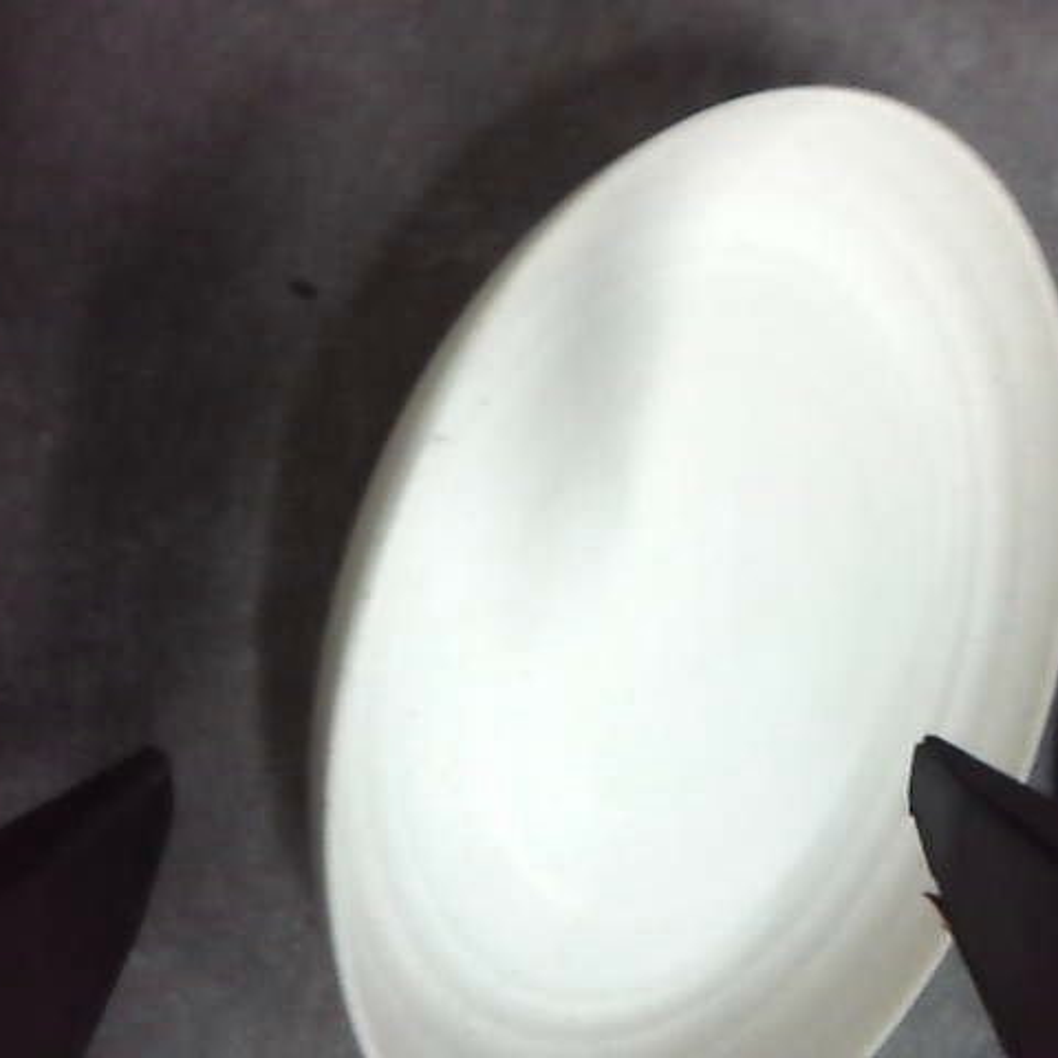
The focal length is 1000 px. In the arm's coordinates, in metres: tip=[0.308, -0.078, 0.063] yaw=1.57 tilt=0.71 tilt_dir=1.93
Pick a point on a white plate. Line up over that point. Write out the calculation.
White plate: pixel (717, 527)
Spot straight below the gripper: (396, 700)
Error right in the picture ≈ 0.077 m
Error up in the picture ≈ 0.020 m
Picture right, in the arm's axes = (cos(yaw), sin(yaw)) = (cos(1.57), sin(1.57)) = (0.001, 1.000)
Picture up, in the arm's axes = (-sin(yaw), cos(yaw)) = (-1.000, 0.001)
Move = error right * picture right + error up * picture up = 0.077 * (0.001, 1.000) + 0.020 * (-1.000, 0.001) = (-0.020, 0.077) m
Goal = tip + move = (0.308, -0.078) + (-0.020, 0.077) = (0.288, -0.001) m
Distance to move = sqrt((-0.020)^2 + 0.077^2) = 0.080 m
Lined up before moving (within 0.02 m)? 0.080 >= 0.02, so no
